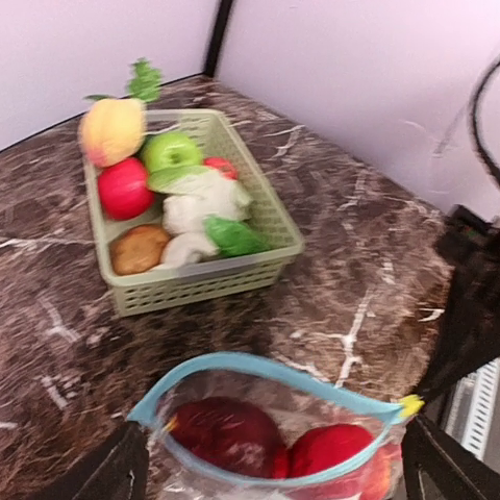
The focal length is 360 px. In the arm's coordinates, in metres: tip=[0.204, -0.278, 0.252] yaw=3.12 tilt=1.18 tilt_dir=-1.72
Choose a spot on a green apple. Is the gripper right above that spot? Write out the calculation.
Green apple: pixel (169, 150)
Where the gripper would land: (215, 478)
Error right in the picture: about -0.082 m
Error up in the picture: about 0.337 m
Picture right, in the arm's axes = (cos(yaw), sin(yaw)) = (cos(3.12), sin(3.12)) = (-1.000, 0.022)
Picture up, in the arm's axes = (-sin(yaw), cos(yaw)) = (-0.022, -1.000)
Move = error right * picture right + error up * picture up = -0.082 * (-1.000, 0.022) + 0.337 * (-0.022, -1.000) = (0.075, -0.339) m
Target = tip + move = (0.204, -0.278) + (0.075, -0.339) = (0.279, -0.617) m
Length of the move = sqrt(0.075^2 + (-0.339)^2) = 0.347 m
Lined up (within 0.02 m)? 0.347 >= 0.02, so no
